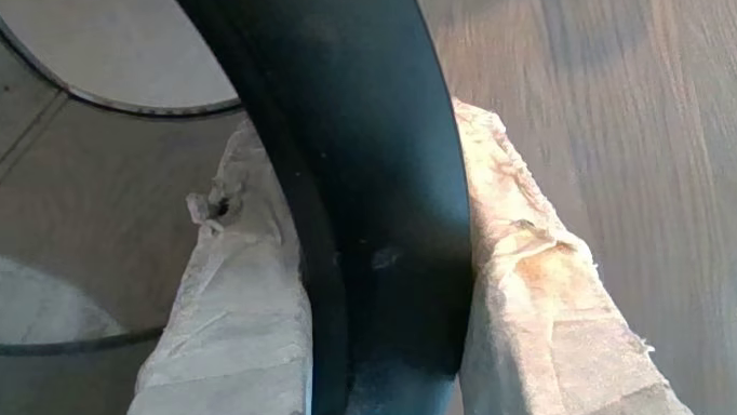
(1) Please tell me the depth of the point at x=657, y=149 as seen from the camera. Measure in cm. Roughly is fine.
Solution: 63
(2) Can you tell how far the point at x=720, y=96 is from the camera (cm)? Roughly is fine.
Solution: 61
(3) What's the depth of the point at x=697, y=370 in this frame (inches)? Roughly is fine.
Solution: 30
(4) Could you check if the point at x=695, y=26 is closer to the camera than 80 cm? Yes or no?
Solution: yes
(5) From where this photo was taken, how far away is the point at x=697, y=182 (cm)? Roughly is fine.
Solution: 65
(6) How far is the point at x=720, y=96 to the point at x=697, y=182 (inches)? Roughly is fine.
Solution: 3
